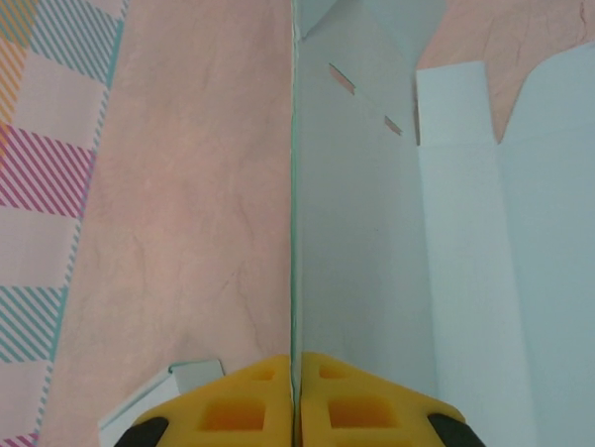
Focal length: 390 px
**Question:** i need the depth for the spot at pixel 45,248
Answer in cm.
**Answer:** 45.5 cm

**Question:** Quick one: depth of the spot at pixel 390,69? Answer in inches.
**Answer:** 7.8 in

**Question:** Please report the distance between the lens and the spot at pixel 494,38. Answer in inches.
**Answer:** 8.2 in

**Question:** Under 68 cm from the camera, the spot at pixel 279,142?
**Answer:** yes

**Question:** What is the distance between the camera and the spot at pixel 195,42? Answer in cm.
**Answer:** 37.3 cm

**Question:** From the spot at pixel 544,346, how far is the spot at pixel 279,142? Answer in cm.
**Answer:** 20.3 cm

